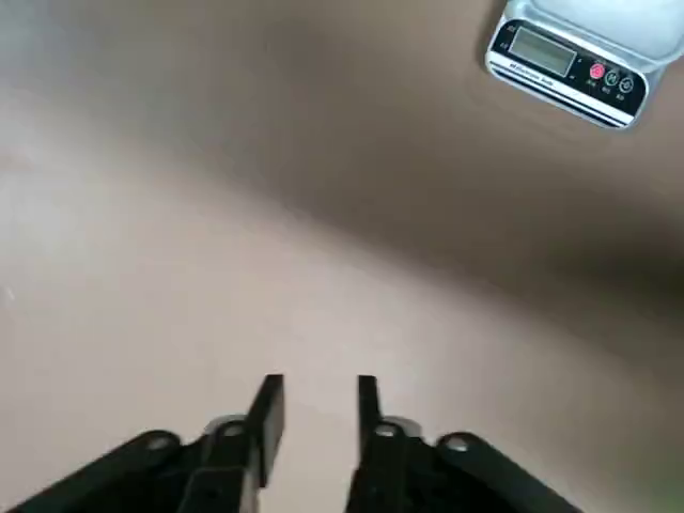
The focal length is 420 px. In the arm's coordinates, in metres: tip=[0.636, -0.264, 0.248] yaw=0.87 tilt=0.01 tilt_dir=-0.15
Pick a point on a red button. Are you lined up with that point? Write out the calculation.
Red button: at (596, 72)
Spot straight below the gripper: (337, 279)
Offset right in the picture ≈ 0.225 m
Offset up in the picture ≈ 0.183 m
Picture right, in the arm's axes = (cos(yaw), sin(yaw)) = (cos(0.87), sin(0.87)) = (0.645, 0.764)
Picture up, in the arm's axes = (-sin(yaw), cos(yaw)) = (-0.764, 0.645)
Move = offset right × picture right + offset up × picture up = 0.225 × (0.645, 0.764) + 0.183 × (-0.764, 0.645) = (0.005, 0.290) m
New position = tip + move = (0.636, -0.264) + (0.005, 0.290) = (0.641, 0.026) m
Distance to move = √(0.005² + 0.290²) = 0.290 m
Lined up (within 0.02 m)? 0.290 ≥ 0.02, so no
